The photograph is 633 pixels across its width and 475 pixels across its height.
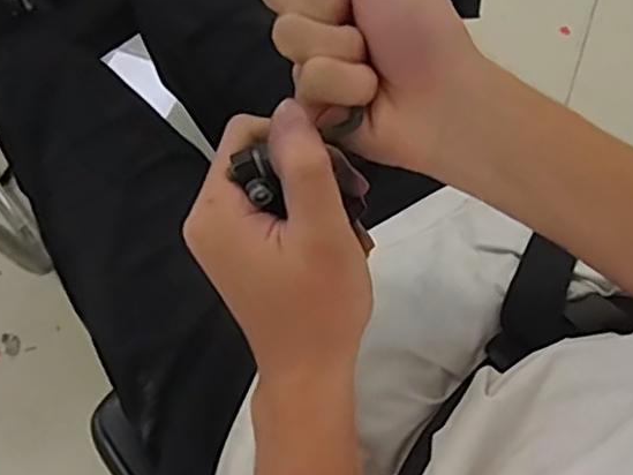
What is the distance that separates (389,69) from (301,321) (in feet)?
0.349

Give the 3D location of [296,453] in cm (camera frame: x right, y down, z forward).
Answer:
(-0.5, 8.6, 29.6)

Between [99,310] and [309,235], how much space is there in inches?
11.59

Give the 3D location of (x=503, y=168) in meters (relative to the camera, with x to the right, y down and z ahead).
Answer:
(0.083, -0.030, 0.292)

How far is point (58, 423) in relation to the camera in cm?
103.8

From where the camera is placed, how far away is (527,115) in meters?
0.284

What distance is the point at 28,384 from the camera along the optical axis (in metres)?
1.060

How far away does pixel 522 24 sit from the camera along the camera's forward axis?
116.5 cm

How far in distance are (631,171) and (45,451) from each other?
93.0 centimetres

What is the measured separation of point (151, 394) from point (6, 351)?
2.228 feet

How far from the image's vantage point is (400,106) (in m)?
0.276

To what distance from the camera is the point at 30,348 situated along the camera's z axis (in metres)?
1.086

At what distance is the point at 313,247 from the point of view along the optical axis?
0.274 m

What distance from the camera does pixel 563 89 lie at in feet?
3.696

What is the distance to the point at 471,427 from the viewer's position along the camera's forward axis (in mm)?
311

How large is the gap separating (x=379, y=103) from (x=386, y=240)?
0.202m

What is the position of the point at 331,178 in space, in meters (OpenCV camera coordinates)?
(0.007, -0.024, 0.271)
